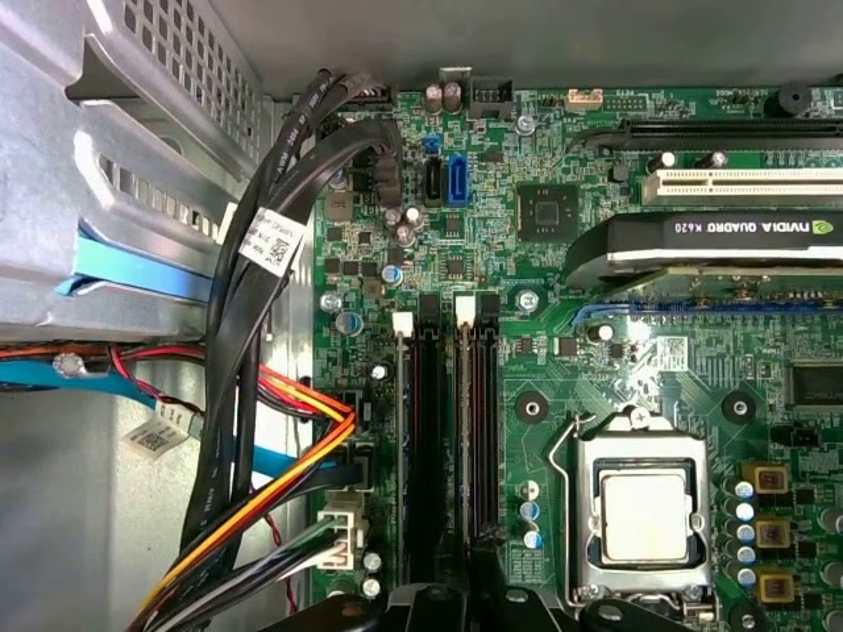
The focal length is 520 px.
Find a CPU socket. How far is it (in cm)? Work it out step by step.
Pixel: (642, 539)
Opposite edges: (639, 408), (642, 593)
Size in the image = √((642 - 639)² + (593 - 408)²) = 185 px
Actual size ≈ 6.4 cm
Distance from the camera = focal length × actual size / size in the image = 520 × 6.4 / 185 = 18.0 cm
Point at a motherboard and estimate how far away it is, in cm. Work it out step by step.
Pixel: (581, 345)
Opposite edges: (576, 608), (581, 90)
Size in the image = √((581 - 576)² + (608 - 90)²) = 518 px
Actual size ≈ 18.7 cm
Distance from the camera = focal length × actual size / size in the image = 520 × 18.7 / 518 = 18.8 cm
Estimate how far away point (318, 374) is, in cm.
19.1
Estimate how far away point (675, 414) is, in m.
0.188
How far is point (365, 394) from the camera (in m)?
0.189
